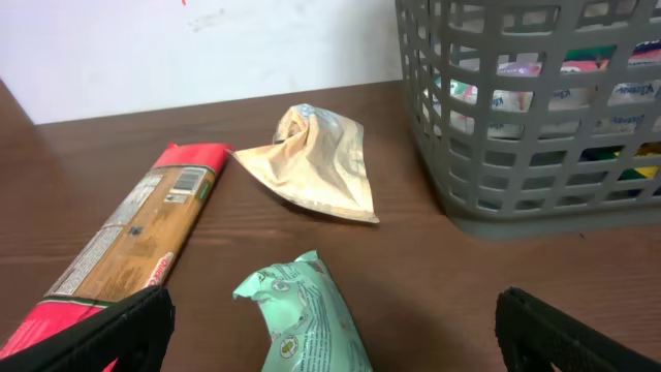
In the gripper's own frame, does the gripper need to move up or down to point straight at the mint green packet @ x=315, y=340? down
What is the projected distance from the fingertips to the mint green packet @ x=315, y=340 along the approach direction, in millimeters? 67mm
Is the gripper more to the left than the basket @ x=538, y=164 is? yep
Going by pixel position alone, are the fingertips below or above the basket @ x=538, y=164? below
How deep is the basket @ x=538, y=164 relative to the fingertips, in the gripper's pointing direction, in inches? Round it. 6in
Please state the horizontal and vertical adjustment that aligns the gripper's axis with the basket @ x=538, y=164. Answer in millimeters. right by 150mm and down by 21mm
